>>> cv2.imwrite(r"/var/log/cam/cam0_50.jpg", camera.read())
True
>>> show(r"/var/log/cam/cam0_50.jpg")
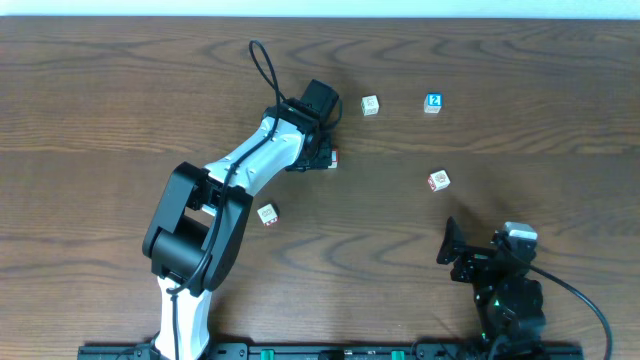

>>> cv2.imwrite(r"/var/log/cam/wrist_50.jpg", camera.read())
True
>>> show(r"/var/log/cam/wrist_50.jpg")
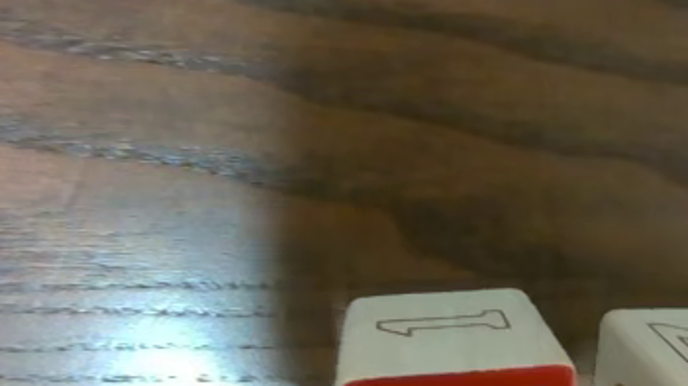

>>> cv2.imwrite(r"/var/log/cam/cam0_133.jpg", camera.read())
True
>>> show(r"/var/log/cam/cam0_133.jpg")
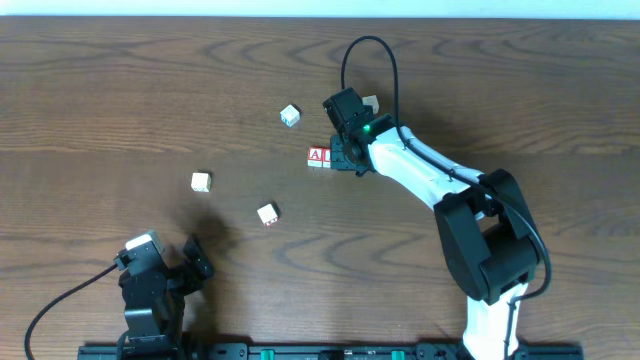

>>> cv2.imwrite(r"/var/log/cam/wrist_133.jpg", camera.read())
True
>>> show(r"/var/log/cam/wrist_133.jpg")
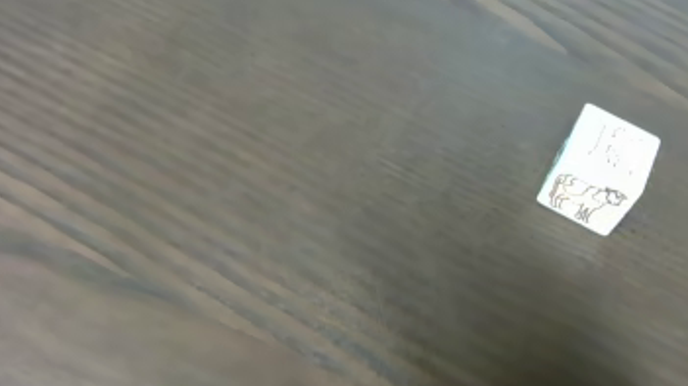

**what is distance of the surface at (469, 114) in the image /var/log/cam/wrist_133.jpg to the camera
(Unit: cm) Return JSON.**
{"answer_cm": 25.5}

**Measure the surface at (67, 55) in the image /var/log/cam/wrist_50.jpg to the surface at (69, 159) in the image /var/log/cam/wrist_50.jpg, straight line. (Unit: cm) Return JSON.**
{"answer_cm": 1.5}

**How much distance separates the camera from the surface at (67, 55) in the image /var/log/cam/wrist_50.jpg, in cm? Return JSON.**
{"answer_cm": 9.9}

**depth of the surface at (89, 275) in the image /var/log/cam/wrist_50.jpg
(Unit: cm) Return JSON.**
{"answer_cm": 10.5}

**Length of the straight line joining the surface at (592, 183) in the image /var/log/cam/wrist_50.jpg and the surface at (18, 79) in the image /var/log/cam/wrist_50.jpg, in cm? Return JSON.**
{"answer_cm": 8.7}

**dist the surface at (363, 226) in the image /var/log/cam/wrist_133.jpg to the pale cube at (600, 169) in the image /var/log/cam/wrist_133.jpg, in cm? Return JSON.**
{"answer_cm": 8.3}

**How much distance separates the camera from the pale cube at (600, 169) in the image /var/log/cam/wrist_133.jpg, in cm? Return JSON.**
{"answer_cm": 20.8}

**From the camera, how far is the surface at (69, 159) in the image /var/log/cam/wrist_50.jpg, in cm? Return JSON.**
{"answer_cm": 10.2}

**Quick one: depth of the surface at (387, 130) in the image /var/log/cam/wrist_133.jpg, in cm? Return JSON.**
{"answer_cm": 24.6}

